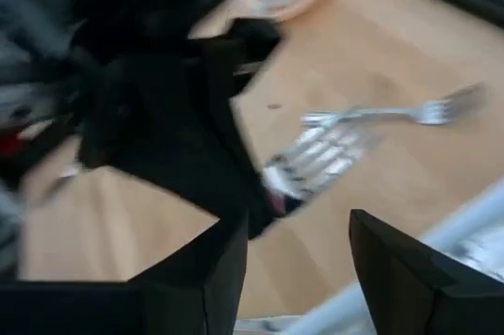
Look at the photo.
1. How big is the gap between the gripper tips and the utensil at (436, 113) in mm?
263 mm
